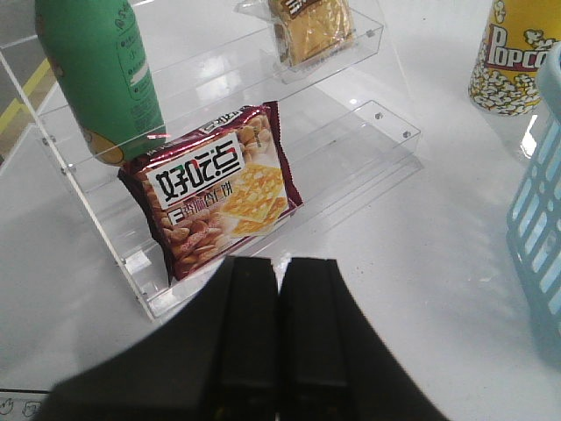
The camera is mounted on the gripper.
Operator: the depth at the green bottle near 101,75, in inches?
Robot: 11.8 in
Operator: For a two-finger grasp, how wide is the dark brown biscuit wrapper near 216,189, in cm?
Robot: 13.8 cm
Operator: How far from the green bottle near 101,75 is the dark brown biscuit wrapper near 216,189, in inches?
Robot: 4.8 in
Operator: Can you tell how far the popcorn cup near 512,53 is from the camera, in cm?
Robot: 49.4 cm
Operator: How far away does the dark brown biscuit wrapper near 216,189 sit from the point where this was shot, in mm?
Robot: 362 mm
